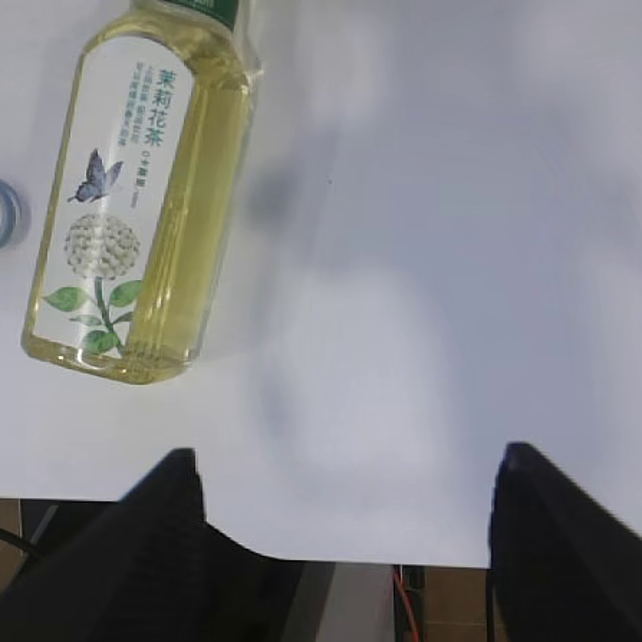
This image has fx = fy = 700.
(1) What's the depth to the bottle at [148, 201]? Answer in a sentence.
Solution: The estimated depth of the bottle at [148, 201] from the camera is 10.4 inches.
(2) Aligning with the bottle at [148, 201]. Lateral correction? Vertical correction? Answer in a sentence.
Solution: The in-plane displacement between the gripper axis and the bottle at [148, 201] amounts to 2.7 inches to the left and 0.1 inches up.
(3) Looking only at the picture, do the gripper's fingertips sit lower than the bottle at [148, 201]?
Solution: Yes.
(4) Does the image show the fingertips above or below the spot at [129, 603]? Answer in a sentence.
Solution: In the image, the fingertips are above the spot at [129, 603].
